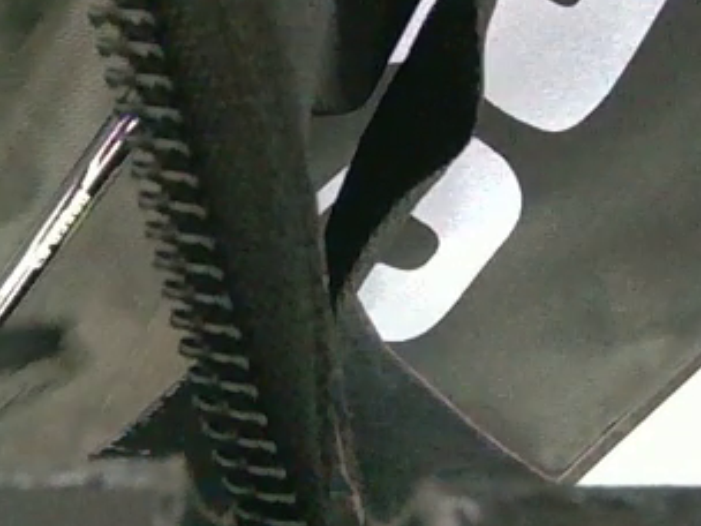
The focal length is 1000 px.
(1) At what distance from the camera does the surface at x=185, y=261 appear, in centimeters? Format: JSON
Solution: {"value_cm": 7.6}
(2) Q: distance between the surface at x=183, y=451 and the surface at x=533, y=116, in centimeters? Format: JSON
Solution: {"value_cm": 13.5}
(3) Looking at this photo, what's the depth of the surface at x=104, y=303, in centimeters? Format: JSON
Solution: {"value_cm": 23.2}
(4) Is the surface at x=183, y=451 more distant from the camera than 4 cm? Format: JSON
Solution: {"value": true}
